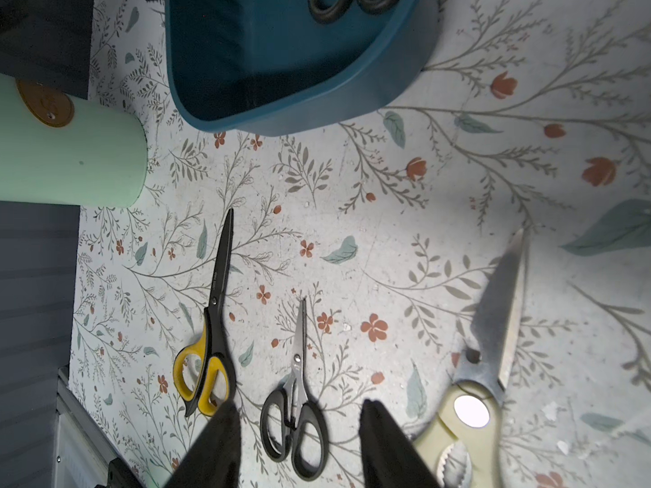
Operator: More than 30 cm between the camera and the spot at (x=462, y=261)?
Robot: No.
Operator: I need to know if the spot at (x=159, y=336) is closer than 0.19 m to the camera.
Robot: No.
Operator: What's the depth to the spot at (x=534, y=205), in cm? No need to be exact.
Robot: Roughly 15 cm.
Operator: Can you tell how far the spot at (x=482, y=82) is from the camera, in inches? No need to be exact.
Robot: I'd estimate 6 in.
